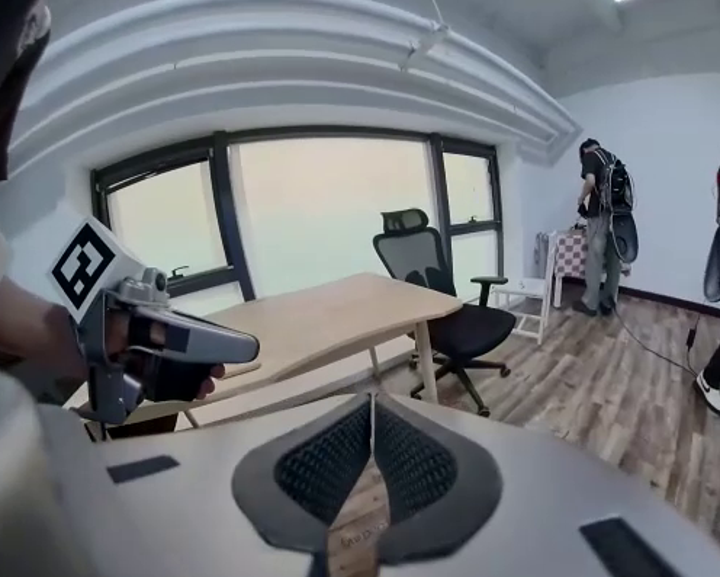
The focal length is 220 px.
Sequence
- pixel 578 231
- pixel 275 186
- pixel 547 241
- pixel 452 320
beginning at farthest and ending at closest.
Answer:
1. pixel 547 241
2. pixel 578 231
3. pixel 275 186
4. pixel 452 320

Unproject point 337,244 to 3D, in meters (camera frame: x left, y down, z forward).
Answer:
(0.162, -0.311, 1.554)

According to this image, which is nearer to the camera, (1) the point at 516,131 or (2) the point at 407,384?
(2) the point at 407,384

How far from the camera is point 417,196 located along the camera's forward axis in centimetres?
177.6

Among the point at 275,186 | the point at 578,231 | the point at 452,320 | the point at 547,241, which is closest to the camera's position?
the point at 452,320

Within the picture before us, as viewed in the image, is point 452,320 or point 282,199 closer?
point 452,320

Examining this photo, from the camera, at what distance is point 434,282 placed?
1372 mm

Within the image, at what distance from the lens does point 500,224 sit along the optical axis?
2.231 m

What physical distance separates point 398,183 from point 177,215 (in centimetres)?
158.7

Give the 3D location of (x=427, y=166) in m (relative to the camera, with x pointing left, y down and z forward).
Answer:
(-0.589, -1.097, 1.766)

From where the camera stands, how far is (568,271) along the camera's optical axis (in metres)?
1.697

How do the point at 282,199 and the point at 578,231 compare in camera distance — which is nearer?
the point at 282,199

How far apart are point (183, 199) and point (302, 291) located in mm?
960

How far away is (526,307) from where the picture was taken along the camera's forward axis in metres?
2.053

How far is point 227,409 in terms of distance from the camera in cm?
121.8

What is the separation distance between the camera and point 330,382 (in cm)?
139.3

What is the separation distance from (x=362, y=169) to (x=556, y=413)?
2.009m

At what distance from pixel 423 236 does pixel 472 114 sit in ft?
4.228

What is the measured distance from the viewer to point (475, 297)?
2.306 meters

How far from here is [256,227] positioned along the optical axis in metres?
1.315

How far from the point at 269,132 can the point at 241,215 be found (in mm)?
561

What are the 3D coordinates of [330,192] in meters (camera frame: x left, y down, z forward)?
(0.214, -0.670, 1.470)

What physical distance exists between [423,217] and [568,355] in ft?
4.927
